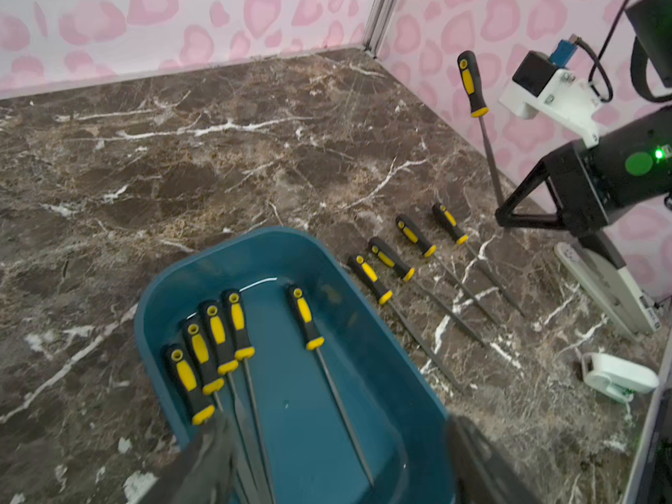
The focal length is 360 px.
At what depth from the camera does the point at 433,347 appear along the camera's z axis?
1.261 feet

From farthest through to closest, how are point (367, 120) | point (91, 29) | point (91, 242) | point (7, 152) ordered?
point (367, 120)
point (91, 29)
point (7, 152)
point (91, 242)

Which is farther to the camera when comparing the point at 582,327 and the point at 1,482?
the point at 582,327

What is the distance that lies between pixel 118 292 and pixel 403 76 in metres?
0.709

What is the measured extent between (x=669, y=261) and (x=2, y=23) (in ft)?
3.138

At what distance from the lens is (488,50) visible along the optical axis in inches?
25.34

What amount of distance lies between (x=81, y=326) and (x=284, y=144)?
0.309m

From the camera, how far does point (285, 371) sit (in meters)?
0.321

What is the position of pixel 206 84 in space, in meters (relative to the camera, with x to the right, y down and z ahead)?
(-0.191, -0.233, 0.515)

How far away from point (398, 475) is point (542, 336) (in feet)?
0.839

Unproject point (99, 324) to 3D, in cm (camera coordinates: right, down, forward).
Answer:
(-19.7, 5.6, 30.2)

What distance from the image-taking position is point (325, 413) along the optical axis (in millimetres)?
312

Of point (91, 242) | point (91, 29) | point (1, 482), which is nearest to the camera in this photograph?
point (1, 482)

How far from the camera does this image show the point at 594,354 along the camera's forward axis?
41.2cm

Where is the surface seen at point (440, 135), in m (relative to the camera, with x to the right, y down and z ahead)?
(0.188, -0.198, 0.630)

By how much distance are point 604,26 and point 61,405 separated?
2.546 ft

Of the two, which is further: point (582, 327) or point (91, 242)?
point (582, 327)

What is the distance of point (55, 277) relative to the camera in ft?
1.020

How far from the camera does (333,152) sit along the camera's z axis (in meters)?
0.514

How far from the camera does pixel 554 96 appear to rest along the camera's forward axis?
0.951 feet

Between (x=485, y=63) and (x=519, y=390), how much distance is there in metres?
0.552

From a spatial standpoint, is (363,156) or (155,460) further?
(363,156)

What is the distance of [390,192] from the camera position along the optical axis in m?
0.504
